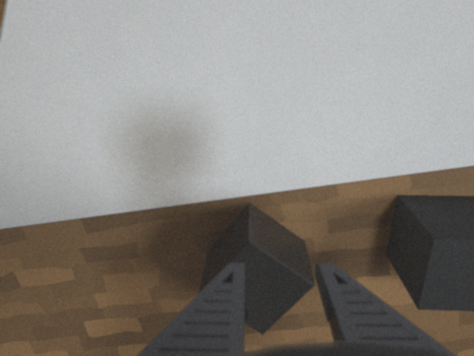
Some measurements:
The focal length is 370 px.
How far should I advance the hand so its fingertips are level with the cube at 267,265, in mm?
22 millimetres in the pointing direction.
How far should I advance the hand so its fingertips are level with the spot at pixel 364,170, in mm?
54 millimetres in the pointing direction.
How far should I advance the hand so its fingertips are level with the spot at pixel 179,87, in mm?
56 millimetres in the pointing direction.
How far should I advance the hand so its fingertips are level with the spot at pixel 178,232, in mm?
54 millimetres in the pointing direction.
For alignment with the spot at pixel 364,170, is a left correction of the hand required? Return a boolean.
false
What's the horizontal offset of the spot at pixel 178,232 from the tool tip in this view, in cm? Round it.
About 4 centimetres left, I think.
